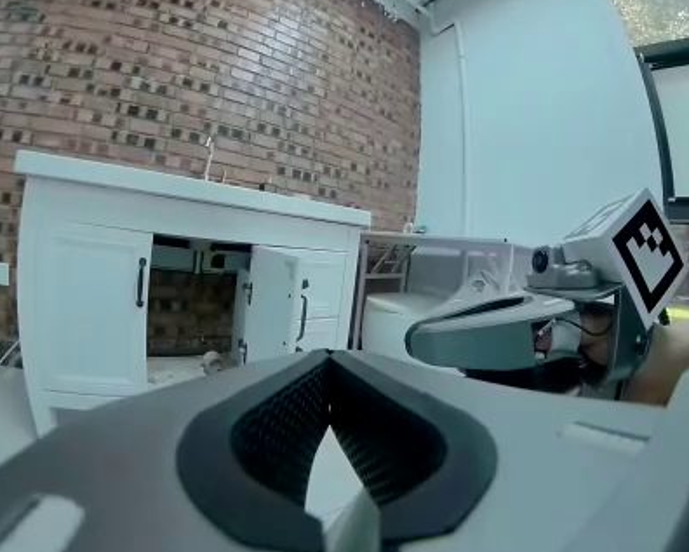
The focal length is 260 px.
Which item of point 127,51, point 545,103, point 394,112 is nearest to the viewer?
point 127,51

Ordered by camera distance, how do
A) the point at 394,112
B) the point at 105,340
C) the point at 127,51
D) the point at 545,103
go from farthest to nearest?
the point at 394,112, the point at 545,103, the point at 127,51, the point at 105,340

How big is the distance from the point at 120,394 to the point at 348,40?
203.5cm

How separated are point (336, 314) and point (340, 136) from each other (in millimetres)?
1009

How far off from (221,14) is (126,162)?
2.859ft

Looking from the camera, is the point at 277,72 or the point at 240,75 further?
the point at 277,72

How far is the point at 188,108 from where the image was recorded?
0.86 metres

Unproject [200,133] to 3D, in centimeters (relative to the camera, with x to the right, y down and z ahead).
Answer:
(-62.4, -59.9, 92.5)

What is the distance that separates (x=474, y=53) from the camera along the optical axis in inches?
50.65

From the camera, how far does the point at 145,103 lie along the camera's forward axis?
0.76 metres

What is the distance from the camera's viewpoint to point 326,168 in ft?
4.36

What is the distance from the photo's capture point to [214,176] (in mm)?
1006

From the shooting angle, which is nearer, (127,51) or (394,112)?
(127,51)

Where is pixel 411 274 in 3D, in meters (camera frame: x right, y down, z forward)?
(0.450, -0.005, 1.755)

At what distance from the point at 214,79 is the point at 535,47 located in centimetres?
180.1

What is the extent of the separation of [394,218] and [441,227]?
313mm

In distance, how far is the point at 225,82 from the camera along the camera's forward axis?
3.023ft

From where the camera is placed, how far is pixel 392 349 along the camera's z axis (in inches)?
46.90

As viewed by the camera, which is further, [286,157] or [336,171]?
[336,171]

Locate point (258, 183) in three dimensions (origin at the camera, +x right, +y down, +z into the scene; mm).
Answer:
(-403, -424, 1128)

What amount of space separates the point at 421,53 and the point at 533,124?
46.25 inches

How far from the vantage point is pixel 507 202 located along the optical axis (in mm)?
1292

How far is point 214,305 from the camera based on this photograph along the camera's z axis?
1123 mm
